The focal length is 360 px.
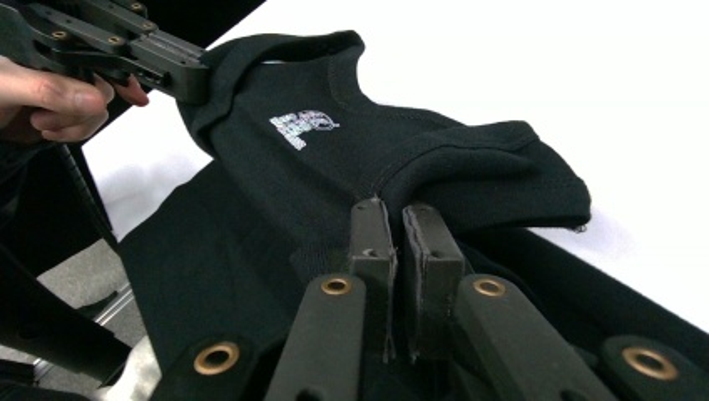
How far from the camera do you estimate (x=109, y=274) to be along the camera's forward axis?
1282 mm

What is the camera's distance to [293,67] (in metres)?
0.19

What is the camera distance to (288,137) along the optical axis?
15.8 centimetres

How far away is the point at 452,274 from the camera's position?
0.244 ft

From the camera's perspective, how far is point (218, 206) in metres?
0.29

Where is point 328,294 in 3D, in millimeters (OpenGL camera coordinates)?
(-5, -17, -65)

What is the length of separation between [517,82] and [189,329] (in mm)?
273

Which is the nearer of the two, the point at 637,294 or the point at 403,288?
the point at 403,288

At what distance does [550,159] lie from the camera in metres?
0.12

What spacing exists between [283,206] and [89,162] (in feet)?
1.30

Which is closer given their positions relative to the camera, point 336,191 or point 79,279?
point 336,191

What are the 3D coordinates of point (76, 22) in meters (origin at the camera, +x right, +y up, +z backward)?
(-0.152, 0.097, -0.197)

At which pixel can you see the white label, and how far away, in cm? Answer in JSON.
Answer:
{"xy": [306, 127], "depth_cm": 16.1}

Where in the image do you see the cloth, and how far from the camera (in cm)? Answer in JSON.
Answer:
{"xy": [435, 167], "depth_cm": 10.3}

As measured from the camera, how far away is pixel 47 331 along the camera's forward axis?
412mm

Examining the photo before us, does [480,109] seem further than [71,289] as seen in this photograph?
No

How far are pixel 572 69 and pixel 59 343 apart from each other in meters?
0.58

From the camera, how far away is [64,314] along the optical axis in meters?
0.42

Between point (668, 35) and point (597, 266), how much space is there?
0.16m
